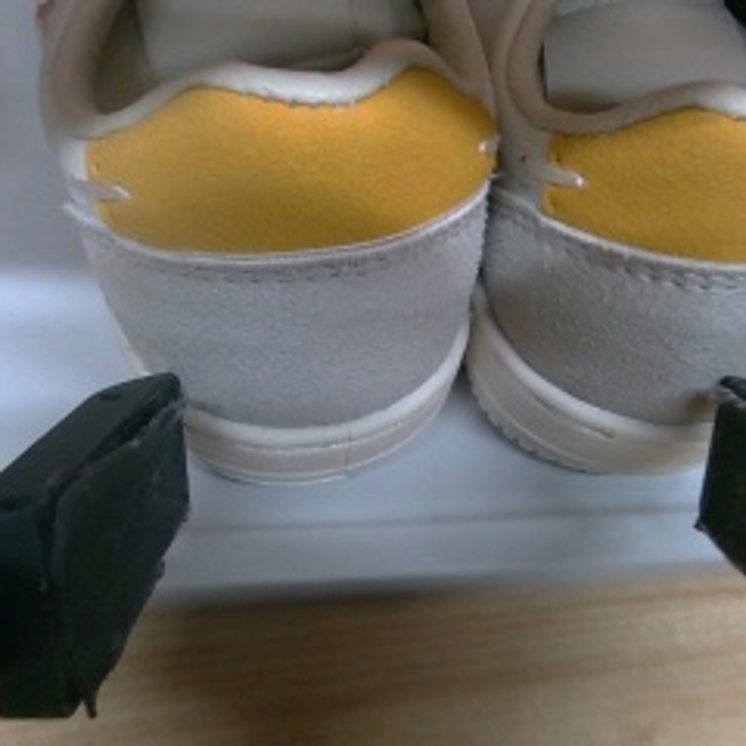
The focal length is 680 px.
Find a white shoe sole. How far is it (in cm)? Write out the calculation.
Location: (573, 433)
Endpoints: (470, 351), (675, 469)
Apparent size = √((675 - 470)² + (469 - 351)²) = 237 px
True size ≈ 3.6 cm
Distance from the camera = focal length · true size / apparent size = 680 · 3.6 / 237 = 10.3 cm
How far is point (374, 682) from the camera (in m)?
0.11
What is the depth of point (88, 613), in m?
0.07
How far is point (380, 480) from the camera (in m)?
0.12
